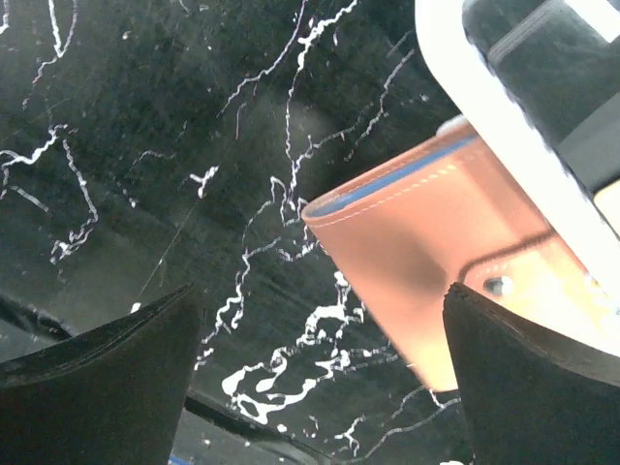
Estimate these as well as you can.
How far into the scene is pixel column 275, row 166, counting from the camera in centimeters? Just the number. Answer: 15.6
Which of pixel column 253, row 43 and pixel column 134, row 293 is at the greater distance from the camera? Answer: pixel column 134, row 293
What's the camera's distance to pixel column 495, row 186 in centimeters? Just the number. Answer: 12.4
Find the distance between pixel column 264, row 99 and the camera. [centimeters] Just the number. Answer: 14.3
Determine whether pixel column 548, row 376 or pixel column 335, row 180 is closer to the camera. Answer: pixel column 548, row 376
